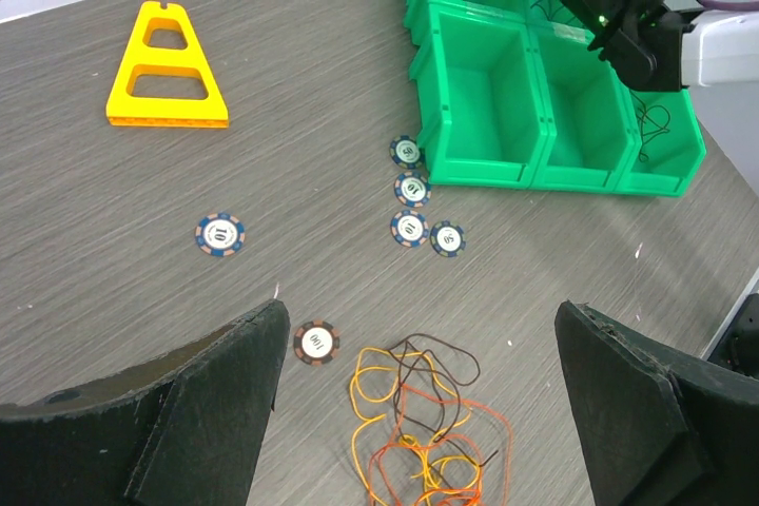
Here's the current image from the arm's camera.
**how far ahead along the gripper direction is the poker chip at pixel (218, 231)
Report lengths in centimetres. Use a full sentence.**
The forward offset of the poker chip at pixel (218, 231) from the gripper's fingertips along the tool axis is 19.5 centimetres.

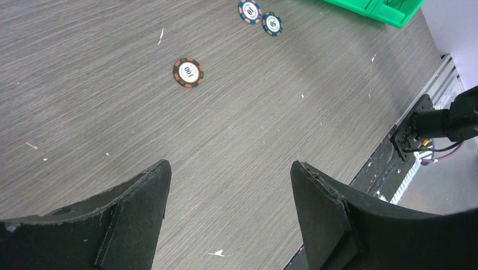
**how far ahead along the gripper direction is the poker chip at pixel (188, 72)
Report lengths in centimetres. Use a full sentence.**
The forward offset of the poker chip at pixel (188, 72) from the gripper's fingertips along the tool axis is 18.8 centimetres.

